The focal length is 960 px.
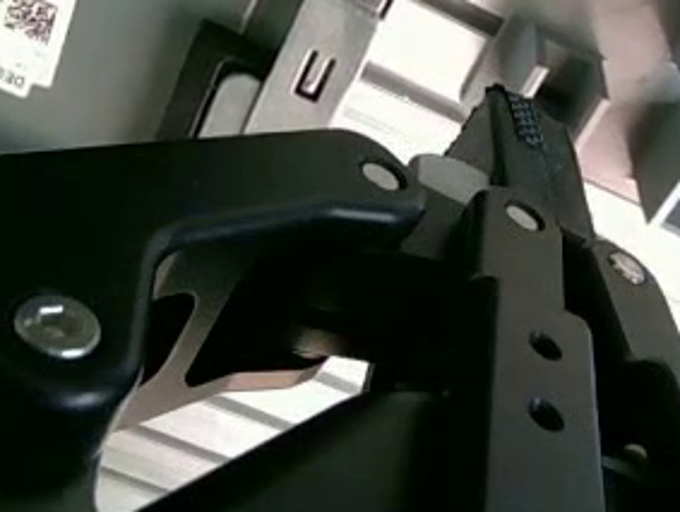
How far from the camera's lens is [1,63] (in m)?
0.222

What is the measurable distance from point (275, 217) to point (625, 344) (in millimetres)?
43

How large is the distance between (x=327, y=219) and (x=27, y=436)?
4.3cm

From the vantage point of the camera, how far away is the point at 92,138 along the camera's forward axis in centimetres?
23.0

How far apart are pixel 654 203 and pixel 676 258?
67mm

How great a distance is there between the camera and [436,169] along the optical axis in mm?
138

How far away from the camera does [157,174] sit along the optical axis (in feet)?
0.335

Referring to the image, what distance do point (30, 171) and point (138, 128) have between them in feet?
0.442

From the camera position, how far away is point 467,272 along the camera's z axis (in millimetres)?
108

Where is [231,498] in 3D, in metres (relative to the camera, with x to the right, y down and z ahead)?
(-0.008, 0.018, 0.075)

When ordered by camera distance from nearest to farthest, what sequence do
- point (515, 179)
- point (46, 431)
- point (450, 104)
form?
1. point (46, 431)
2. point (515, 179)
3. point (450, 104)

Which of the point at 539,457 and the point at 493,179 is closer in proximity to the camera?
the point at 539,457

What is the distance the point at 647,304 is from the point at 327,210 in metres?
0.044

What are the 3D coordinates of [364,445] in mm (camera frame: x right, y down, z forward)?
(2, 17, 84)

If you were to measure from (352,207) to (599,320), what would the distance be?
0.112 feet

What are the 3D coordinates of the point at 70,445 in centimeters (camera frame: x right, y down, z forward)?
(-2.1, 1.5, 7.8)

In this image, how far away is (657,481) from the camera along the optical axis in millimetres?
94

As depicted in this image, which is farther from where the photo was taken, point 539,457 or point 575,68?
point 575,68

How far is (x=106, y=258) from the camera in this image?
0.089 metres

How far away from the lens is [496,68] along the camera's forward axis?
369 millimetres

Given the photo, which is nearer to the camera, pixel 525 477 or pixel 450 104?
pixel 525 477

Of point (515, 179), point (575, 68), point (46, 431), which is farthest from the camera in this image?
point (575, 68)

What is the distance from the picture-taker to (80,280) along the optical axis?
85 mm
